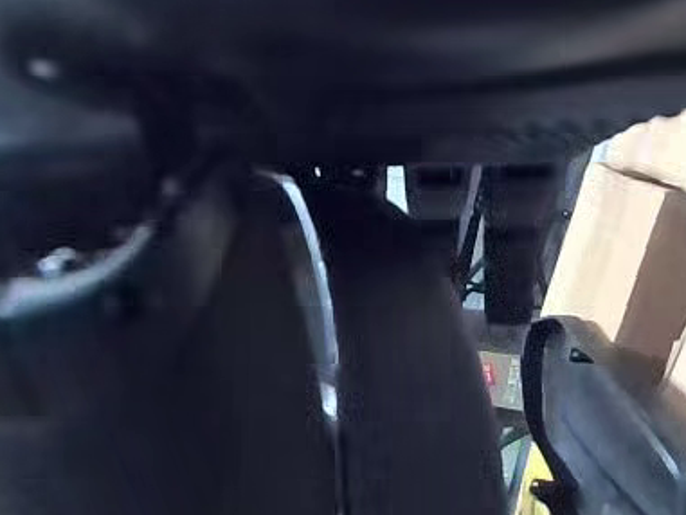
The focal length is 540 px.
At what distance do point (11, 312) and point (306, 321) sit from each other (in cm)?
3.5

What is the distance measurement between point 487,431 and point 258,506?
0.035 metres

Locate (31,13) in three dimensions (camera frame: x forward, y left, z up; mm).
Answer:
(53, 29, 23)

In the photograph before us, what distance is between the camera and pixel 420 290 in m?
0.083

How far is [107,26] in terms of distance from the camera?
53 mm

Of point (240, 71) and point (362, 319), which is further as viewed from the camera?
point (362, 319)

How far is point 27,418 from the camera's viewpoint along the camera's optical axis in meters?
0.050

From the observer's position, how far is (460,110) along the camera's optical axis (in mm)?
62

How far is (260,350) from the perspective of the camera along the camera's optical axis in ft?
0.198

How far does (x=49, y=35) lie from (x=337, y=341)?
0.160 ft

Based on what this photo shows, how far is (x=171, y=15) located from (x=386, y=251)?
0.146ft

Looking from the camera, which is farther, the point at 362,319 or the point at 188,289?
the point at 362,319

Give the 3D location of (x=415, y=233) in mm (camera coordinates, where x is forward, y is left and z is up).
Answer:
(88, -12, 4)

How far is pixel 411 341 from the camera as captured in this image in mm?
79

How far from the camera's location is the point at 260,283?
6.1 centimetres

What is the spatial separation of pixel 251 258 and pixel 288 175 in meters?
0.024

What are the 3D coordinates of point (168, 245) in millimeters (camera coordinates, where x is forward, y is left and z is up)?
(53, 17, 1)

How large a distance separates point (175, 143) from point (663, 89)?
5.2 cm

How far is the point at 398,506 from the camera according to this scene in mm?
71

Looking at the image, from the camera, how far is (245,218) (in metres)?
0.061
